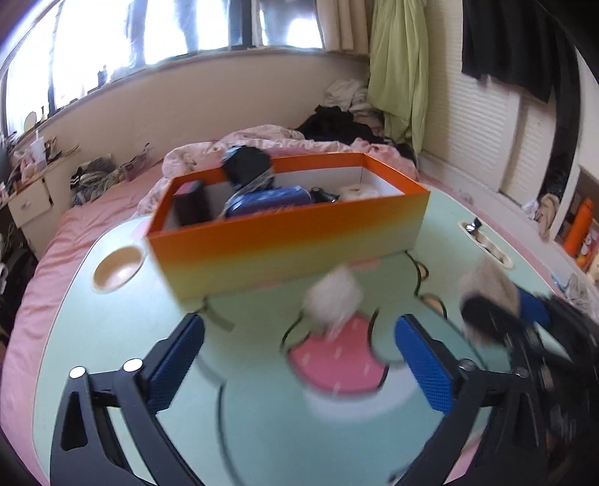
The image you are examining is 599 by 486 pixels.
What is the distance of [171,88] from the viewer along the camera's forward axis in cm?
86.4

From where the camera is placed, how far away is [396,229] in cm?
19.8

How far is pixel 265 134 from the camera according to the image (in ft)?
2.573

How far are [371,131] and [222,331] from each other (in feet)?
3.893

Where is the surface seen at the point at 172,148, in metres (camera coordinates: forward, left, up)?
(1.067, 0.704, 0.571)

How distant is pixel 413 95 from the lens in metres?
0.778

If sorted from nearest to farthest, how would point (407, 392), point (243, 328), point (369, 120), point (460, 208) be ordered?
point (407, 392) < point (243, 328) < point (460, 208) < point (369, 120)

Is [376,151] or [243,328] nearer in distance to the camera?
[243,328]

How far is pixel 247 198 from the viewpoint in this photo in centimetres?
17.2

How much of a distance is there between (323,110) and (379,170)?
40.43 inches

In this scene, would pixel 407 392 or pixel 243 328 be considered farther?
pixel 243 328

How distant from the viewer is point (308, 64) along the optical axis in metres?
1.002

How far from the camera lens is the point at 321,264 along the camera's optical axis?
193 mm

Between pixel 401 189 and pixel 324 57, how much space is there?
130.6 centimetres

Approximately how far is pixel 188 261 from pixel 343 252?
123 millimetres

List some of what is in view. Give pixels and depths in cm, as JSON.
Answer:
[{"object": "dark blue case", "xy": [270, 200], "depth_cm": 17.1}]

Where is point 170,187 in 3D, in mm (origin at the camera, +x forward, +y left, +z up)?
(204, 130, 63)

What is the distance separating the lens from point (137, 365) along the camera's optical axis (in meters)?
0.059
